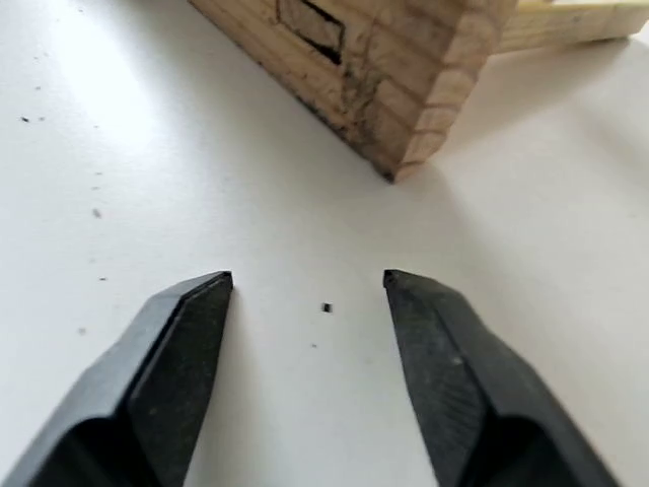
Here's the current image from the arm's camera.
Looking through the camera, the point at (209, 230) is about 0.111 metres away.
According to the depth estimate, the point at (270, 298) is 0.101 metres from the camera.
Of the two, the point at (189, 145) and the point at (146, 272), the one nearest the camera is the point at (146, 272).
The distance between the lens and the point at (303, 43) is 0.131 metres.
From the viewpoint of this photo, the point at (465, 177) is 0.138 metres away.
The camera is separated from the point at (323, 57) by 0.127 metres.
